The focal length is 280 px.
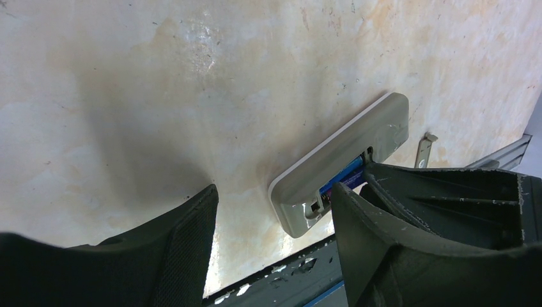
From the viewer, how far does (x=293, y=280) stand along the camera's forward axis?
23.0 centimetres

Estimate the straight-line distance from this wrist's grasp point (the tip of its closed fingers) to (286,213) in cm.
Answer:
2.9

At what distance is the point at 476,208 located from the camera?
142mm

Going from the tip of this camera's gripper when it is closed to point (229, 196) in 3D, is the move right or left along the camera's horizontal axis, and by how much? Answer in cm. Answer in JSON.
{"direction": "left", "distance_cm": 2.7}

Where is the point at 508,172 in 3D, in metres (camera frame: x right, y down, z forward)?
(0.124, 0.010, 0.146)

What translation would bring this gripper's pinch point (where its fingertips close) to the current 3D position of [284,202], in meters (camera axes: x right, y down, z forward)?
(0.005, 0.010, 0.017)

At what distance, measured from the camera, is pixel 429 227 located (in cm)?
14.0

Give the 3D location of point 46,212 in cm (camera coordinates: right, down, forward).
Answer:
(-9.0, 2.3, 10.8)

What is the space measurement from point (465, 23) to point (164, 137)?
28.8 centimetres

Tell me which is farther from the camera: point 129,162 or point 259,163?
point 259,163

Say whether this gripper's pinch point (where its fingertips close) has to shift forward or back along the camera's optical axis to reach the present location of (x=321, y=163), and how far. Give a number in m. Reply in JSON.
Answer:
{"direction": "forward", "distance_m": 0.025}

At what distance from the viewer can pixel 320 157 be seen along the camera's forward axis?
176 millimetres

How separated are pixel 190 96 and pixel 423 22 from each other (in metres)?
0.195

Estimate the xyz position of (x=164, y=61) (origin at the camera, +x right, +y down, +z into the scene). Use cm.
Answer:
(-4.6, -3.8, 11.4)

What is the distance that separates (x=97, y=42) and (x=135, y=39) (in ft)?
0.042

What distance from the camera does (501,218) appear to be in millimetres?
137

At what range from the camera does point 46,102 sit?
0.096 metres

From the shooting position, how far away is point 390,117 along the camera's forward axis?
7.87 inches

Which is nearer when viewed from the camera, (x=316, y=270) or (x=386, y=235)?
(x=386, y=235)

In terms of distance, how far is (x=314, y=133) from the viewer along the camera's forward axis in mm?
185

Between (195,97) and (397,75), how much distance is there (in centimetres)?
16.6

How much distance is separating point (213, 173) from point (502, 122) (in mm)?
504

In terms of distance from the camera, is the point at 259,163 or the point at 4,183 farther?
the point at 259,163

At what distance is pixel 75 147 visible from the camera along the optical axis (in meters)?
0.106

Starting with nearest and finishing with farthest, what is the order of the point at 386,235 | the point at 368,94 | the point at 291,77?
the point at 386,235 < the point at 291,77 < the point at 368,94

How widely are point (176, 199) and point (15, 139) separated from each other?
0.067m

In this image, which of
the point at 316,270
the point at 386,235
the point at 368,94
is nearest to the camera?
the point at 386,235
